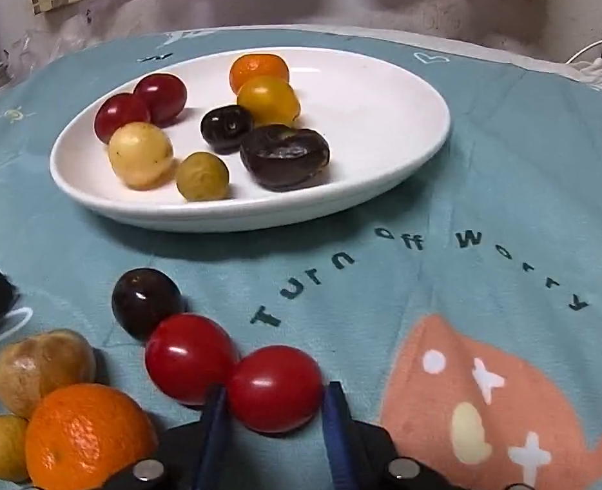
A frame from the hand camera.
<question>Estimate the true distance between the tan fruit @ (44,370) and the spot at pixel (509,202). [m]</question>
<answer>0.230 metres</answer>
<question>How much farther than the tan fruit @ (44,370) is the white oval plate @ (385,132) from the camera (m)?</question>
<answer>0.150 metres</answer>
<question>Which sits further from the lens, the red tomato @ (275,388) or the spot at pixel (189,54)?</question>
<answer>the spot at pixel (189,54)</answer>
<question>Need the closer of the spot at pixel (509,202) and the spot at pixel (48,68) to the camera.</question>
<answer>the spot at pixel (509,202)</answer>
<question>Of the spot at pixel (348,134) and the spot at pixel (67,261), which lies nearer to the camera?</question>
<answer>the spot at pixel (67,261)</answer>
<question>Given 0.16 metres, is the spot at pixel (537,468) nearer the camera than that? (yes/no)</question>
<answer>yes</answer>
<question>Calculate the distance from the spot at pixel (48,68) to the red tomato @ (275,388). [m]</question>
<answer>0.671 metres</answer>
